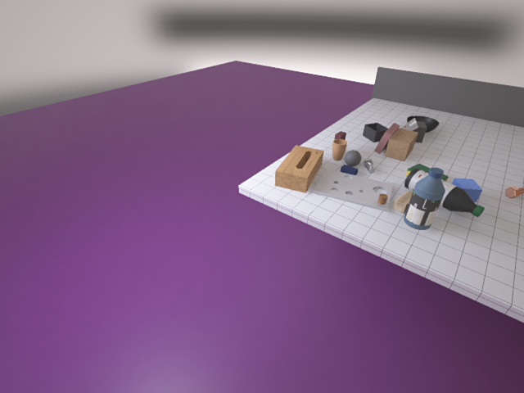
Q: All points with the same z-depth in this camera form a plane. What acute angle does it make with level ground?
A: 55°
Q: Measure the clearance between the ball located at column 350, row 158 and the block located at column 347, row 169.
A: 1.2 centimeters
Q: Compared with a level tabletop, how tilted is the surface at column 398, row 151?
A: 90°
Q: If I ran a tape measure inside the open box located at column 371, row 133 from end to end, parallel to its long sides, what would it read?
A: 7.4 centimeters
